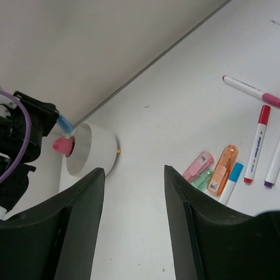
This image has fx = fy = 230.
The pink-capped pen at pixel (253,91) and the white round container at pixel (94,153): which is further from the camera?
white round container

The pink highlighter at pixel (198,165) and the red-capped pen at pixel (257,143): which is further from the camera?
pink highlighter

The spot at (85,247) and the spot at (277,75): which is further from the camera?
spot at (277,75)

